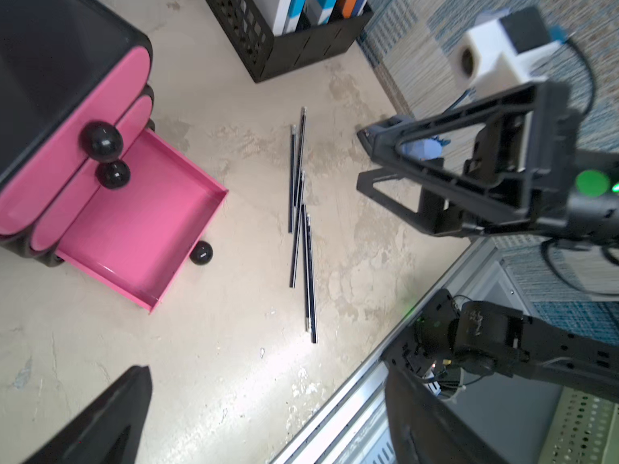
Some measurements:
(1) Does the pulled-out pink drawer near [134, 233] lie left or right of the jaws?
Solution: Left.
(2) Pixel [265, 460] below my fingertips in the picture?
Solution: Yes.
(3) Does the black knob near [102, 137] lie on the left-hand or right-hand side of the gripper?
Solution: Left.
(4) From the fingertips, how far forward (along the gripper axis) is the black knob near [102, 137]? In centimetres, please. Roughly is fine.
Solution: 15 centimetres.
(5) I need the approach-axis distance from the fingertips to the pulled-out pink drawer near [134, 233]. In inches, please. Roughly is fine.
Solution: 10 inches.
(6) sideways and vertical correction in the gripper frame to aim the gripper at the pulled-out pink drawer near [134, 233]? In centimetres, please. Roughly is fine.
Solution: 18 centimetres left, then 7 centimetres down.
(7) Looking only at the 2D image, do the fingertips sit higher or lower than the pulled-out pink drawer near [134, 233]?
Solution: Lower.
